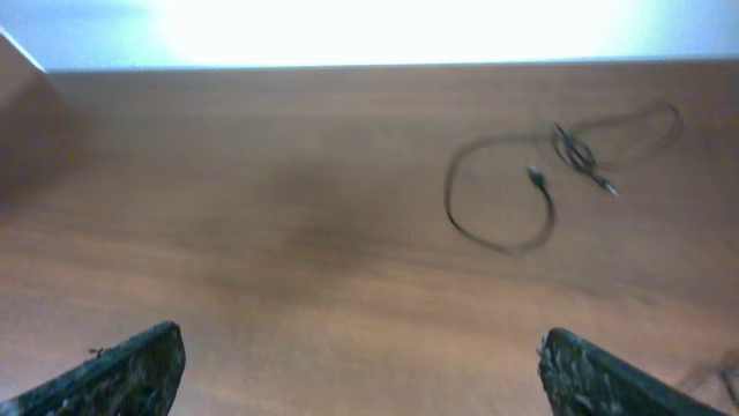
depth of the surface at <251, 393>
15.7 inches
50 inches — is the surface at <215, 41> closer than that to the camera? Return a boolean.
True
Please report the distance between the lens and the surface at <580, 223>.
17.7 inches
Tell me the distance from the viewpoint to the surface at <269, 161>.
23.8 inches
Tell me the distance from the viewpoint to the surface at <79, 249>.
22.1 inches
